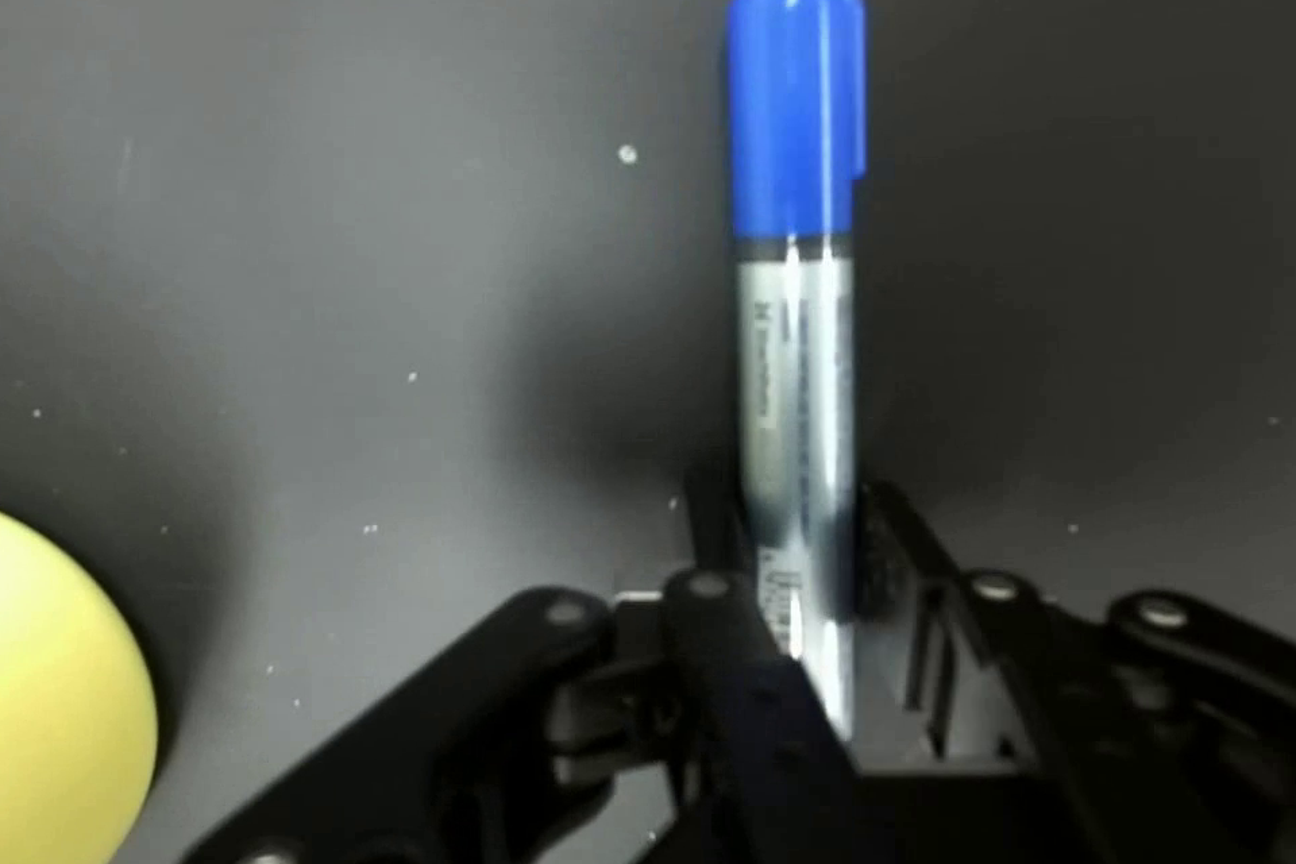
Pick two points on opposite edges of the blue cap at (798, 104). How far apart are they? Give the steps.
Actual size ≈ 1.9 cm
Opposite edges: (729, 107), (864, 102)
Size in the image = √((864 − 729)² + (107 − 102)²) = 135 px
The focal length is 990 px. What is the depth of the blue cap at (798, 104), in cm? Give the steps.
Depth = focal length × actual size / size in the image = 990 × 1.9 / 135 = 13.9 cm
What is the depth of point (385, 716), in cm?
10.1
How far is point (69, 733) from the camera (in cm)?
15.2
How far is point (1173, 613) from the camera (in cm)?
11.9
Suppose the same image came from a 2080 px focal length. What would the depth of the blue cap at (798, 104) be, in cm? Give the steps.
Depth = focal length × actual size / size in the image = 2080 × 1.9 / 135 = 29.3 cm
